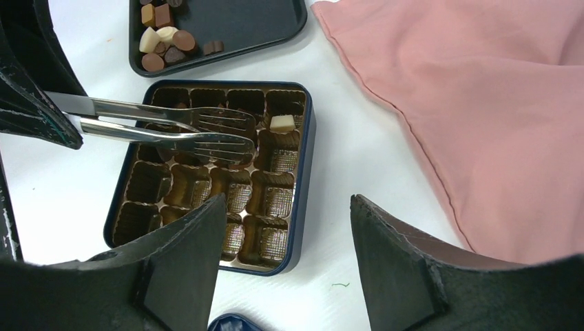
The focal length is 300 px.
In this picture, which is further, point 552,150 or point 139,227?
point 139,227

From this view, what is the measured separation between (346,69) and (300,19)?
8.8cm

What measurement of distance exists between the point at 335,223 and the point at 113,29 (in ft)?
1.417

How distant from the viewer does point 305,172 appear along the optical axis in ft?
0.952

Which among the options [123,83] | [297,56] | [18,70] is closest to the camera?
[18,70]

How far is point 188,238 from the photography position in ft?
0.303

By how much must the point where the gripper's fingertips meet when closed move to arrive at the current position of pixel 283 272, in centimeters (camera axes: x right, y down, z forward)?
(-0.5, 8.1, 12.4)

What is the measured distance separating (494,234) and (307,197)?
0.174m

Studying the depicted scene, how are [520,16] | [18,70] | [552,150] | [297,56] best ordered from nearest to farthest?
[18,70] < [552,150] < [520,16] < [297,56]

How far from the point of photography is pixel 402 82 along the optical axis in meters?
0.319

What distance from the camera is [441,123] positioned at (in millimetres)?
298

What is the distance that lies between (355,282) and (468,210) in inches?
4.89

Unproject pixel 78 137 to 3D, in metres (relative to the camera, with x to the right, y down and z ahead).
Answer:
(-0.178, -0.024, 0.248)

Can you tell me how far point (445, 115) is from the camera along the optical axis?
300 mm

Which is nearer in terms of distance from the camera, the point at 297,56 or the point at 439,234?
the point at 439,234

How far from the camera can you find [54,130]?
9.27 inches

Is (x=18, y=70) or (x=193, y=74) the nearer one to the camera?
(x=18, y=70)

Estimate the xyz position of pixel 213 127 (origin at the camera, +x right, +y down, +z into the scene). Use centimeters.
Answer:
(-7.6, -3.9, 29.2)

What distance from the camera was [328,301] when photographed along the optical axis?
0.283 m

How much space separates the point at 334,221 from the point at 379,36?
0.207m

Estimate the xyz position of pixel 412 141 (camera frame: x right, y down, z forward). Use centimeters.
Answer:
(12.2, -2.5, 29.8)

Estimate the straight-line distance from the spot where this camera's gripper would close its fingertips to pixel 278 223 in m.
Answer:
0.151

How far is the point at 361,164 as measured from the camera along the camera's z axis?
318mm

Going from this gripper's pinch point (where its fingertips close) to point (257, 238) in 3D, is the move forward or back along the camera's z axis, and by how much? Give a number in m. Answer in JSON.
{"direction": "forward", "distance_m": 0.150}

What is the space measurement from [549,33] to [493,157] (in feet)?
0.413

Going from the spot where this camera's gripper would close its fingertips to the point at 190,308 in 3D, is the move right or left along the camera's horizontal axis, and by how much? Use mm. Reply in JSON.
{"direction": "left", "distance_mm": 30}

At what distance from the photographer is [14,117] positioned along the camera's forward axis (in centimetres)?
22.1
